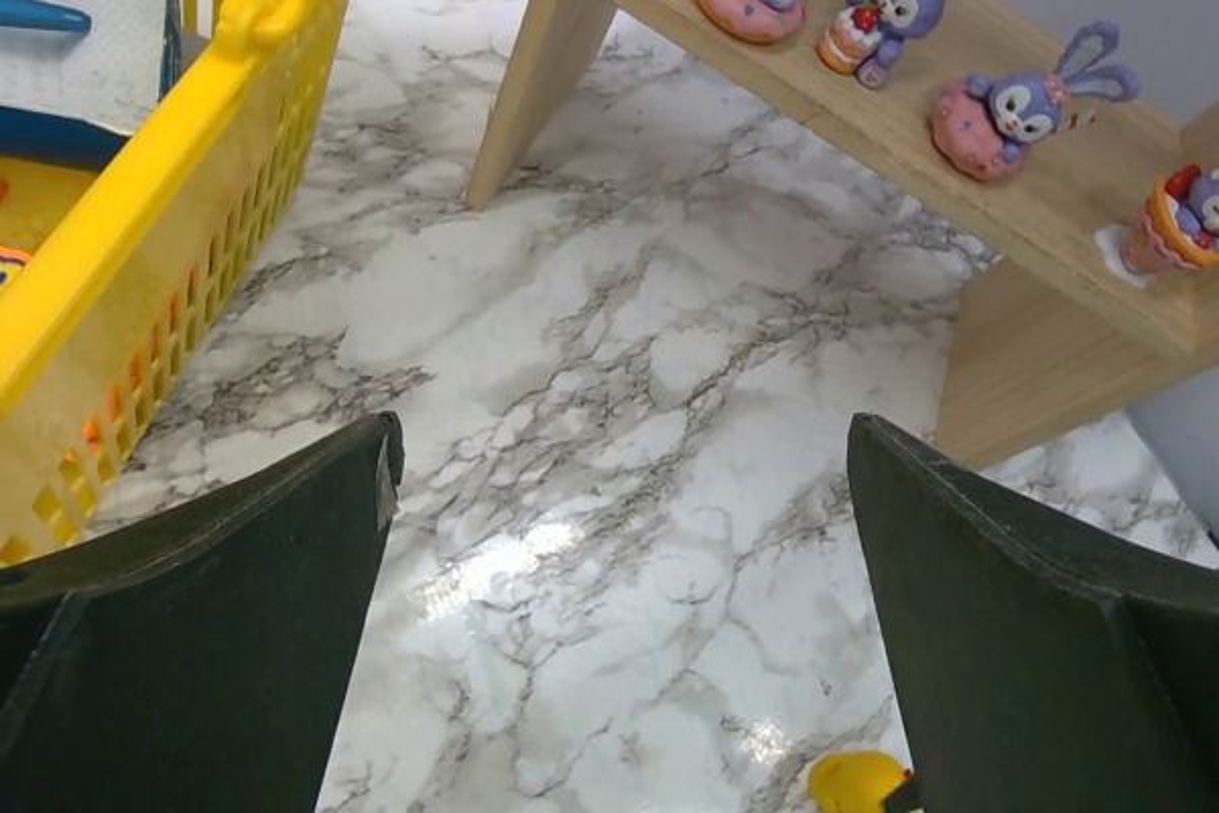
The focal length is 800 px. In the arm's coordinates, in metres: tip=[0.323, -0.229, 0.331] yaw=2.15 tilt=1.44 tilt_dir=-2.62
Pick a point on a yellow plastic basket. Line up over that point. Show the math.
Yellow plastic basket: at (147, 218)
Spot straight below the gripper: (404, 677)
Gap right in the image: about -0.112 m
Gap up in the image: about 0.082 m
Image right, in the arm's axes = (cos(yaw), sin(yaw)) = (cos(2.15), sin(2.15)) = (-0.547, 0.837)
Image up, in the arm's axes = (-sin(yaw), cos(yaw)) = (-0.837, -0.547)
Move = gap right * image right + gap up * image up = -0.112 * (-0.547, 0.837) + 0.082 * (-0.837, -0.547) = (-0.007, -0.139) m
Target = tip + move = (0.323, -0.229) + (-0.007, -0.139) = (0.316, -0.368) m
Length of the move = sqrt((-0.007)^2 + (-0.139)^2) = 0.139 m
Lined up already (within 0.02 m)? 0.139 >= 0.02, so no
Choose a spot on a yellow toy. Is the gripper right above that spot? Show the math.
Yellow toy: at (850, 781)
Spot straight below the gripper: (404, 677)
Gap right in the image: about 0.235 m
Gap up in the image: about -0.045 m
Image right, in the arm's axes = (cos(yaw), sin(yaw)) = (cos(2.15), sin(2.15)) = (-0.547, 0.837)
Image up, in the arm's axes = (-sin(yaw), cos(yaw)) = (-0.837, -0.547)
Move = gap right * image right + gap up * image up = 0.235 * (-0.547, 0.837) + (-0.045) * (-0.837, -0.547) = (-0.091, 0.221) m
Target = tip + move = (0.323, -0.229) + (-0.091, 0.221) = (0.232, -0.008) m
Length of the move = sqrt((-0.091)^2 + 0.221^2) = 0.239 m
Lined up (within 0.02 m)? 0.239 >= 0.02, so no
